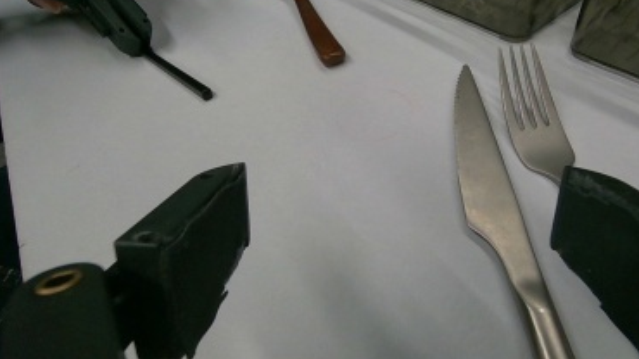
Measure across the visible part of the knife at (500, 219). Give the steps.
Real size ~ 2.1 cm
Edge pixels: (471, 230), (520, 212)
Size in pixels = sqrt((520 - 471)**2 + (230 - 212)**2) = 52 px
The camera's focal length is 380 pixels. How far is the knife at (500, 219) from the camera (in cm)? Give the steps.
Depth = focal length * real size / size in pixels = 380 * 2.1 / 52 = 15.3 cm
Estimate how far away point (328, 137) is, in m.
0.184
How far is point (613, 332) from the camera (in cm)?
12.0
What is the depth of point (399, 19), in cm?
24.5
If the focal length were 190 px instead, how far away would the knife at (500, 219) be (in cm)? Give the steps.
Depth = focal length * real size / size in pixels = 190 * 2.1 / 52 = 7.7 cm
